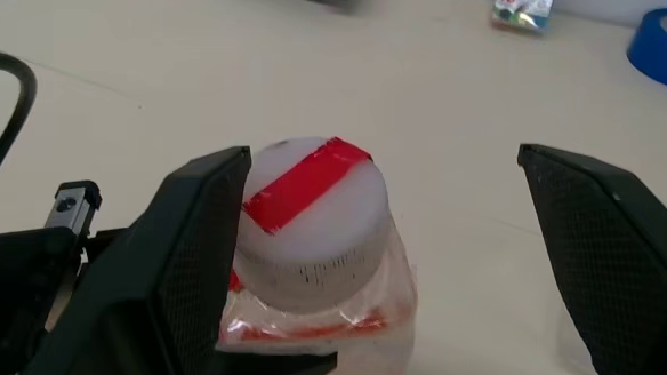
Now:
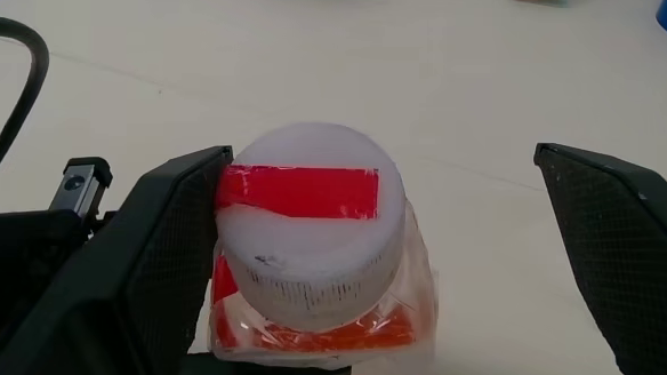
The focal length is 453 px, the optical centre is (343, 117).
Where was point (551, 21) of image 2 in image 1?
[528, 52]
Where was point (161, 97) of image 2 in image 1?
[141, 114]
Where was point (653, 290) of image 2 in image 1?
on the gripper
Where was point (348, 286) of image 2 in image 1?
moved
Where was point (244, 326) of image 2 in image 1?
moved
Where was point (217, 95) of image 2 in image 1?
[198, 114]
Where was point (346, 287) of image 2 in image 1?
moved
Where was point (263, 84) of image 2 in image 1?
[244, 104]
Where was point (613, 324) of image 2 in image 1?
on the gripper
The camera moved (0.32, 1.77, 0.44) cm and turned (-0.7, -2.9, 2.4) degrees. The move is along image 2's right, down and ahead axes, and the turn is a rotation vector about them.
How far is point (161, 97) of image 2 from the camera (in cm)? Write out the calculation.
In image 1: (141, 114)
Lens distortion: small
With the camera's turn undone = (141, 114) rotated by (0.7, 2.9, -2.4) degrees = (168, 116)
Parallax in y = 116 - 97 = 19 px
Pixels from centre = 116 - 117 = -1 px
Depth = (focal length * move down - pixels from centre * move ahead) / parallax = (453 * 1.77 - (-1) * 0.44) / 19 = (801.81 - (-0.44)) / 19 = 802.25 / 19 = 42.2 cm
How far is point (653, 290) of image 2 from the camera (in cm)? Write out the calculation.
In image 1: it moves with the camera, so can't triangulate
Estimated depth ≈ 6.5 cm
